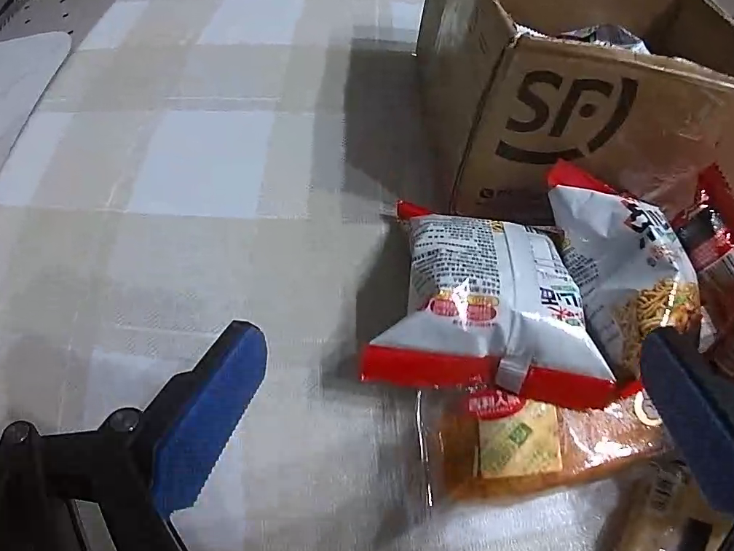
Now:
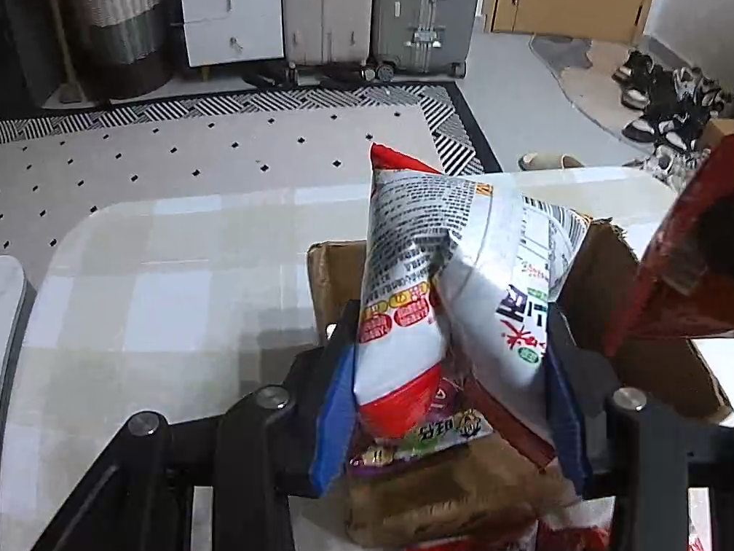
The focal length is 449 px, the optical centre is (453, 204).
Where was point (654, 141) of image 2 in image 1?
hidden
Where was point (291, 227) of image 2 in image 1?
out of view
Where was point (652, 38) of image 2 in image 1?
out of view
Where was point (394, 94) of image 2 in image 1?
out of view
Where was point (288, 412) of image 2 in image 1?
on the gripper
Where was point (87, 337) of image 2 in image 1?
[165, 26]
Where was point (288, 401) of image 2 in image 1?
on the gripper
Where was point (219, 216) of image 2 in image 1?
out of view
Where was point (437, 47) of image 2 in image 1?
out of view
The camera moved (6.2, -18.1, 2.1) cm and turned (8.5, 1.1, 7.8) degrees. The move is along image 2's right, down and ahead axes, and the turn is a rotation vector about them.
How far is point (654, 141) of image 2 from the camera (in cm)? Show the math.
In image 1: hidden, so can't triangulate
Depth by eye ≈ 170.6 cm
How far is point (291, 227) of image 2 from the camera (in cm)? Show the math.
In image 1: out of view, so can't triangulate
Depth by eye ≈ 41.2 cm
